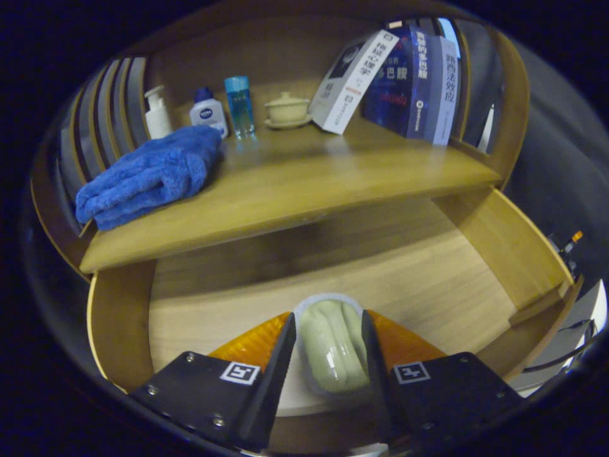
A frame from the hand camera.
(1) Find the depth of the counter at (303, 185). I need it in cm.
Solution: 17.0 centimetres
(2) Estimate the distance between the camera and the cream lidded cup at (287, 110). I need it in cm.
Solution: 28.3 centimetres
(3) Is the open drawer at (481, 254) more distant from the camera than 42 centimetres?
Solution: no
(4) Find the distance between the small white bottle at (208, 113) and the spot at pixel (389, 304). I need it in cm.
Solution: 42.6 centimetres
